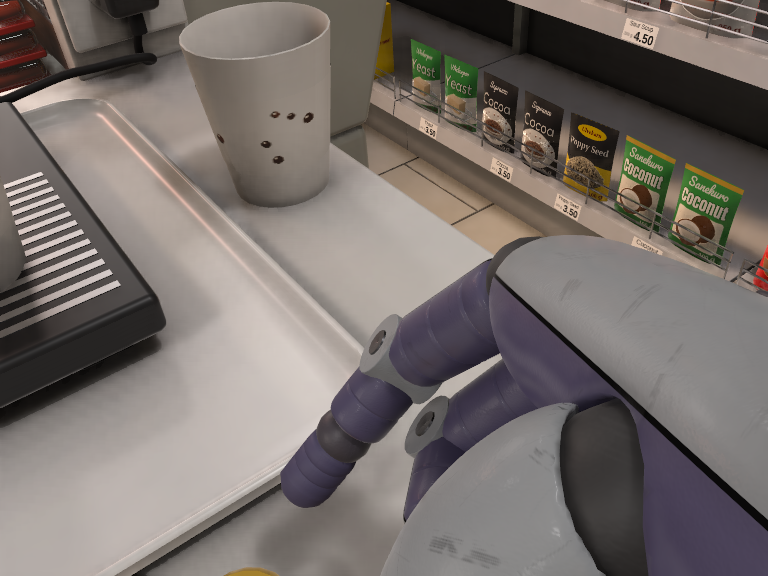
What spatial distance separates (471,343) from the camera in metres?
0.150

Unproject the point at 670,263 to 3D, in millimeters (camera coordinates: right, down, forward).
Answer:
(42, -4, 102)

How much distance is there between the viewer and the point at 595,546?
0.076 meters

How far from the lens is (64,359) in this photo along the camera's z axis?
0.258m

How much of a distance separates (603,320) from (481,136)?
1584 millimetres

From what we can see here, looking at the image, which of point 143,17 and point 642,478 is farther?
point 143,17

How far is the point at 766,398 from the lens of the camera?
6.6 centimetres

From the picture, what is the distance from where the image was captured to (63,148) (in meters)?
0.426

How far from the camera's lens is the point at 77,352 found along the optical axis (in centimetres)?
26.0

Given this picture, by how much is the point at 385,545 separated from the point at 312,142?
0.205 m

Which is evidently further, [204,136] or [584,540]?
[204,136]

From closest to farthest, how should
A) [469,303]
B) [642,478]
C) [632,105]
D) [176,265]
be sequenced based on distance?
1. [642,478]
2. [469,303]
3. [176,265]
4. [632,105]

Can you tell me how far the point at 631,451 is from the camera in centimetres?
7.7

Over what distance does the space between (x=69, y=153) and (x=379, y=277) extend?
0.225m

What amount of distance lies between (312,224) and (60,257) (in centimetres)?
11.9

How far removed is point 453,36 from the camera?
215.0 centimetres

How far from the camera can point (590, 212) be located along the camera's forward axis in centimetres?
142.5

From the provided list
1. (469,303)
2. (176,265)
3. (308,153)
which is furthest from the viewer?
(308,153)

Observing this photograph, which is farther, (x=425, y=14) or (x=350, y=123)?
(x=425, y=14)

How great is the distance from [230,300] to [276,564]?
0.414 ft

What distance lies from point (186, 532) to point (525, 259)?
150mm

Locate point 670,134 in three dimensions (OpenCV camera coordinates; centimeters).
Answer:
(66.5, -35.6, 162.8)

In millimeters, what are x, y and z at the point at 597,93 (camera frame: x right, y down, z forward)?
(549, -501, 1806)
